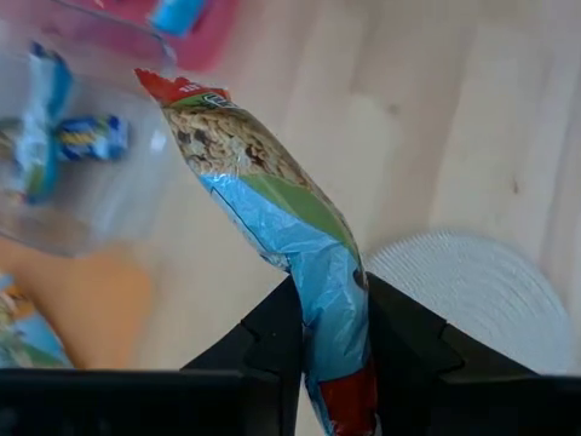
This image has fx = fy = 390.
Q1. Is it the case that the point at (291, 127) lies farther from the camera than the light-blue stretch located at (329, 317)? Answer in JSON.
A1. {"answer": true}

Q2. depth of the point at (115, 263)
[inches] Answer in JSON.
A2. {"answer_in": 13.3}

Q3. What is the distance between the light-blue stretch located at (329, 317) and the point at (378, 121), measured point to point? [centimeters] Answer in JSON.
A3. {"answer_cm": 31.2}

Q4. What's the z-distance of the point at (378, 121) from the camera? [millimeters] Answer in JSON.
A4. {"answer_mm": 365}

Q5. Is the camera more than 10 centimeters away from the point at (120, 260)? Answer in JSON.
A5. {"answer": true}

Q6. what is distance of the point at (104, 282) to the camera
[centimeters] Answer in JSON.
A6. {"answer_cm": 33.5}

